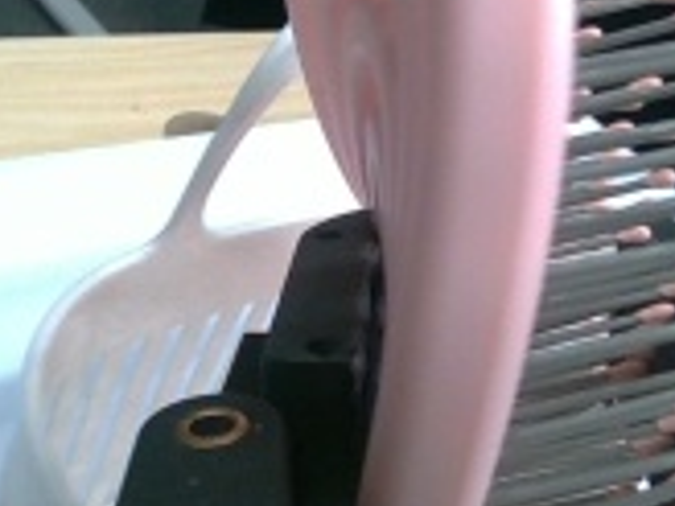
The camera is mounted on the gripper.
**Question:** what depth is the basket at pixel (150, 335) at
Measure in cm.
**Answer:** 15.1 cm

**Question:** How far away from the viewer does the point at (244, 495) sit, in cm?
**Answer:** 6.6 cm

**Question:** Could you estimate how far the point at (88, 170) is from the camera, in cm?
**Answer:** 30.7 cm

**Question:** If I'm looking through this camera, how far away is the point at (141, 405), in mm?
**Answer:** 162 mm

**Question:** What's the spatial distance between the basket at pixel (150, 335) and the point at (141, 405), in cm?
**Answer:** 1.8 cm

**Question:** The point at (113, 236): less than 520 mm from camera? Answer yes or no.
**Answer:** yes

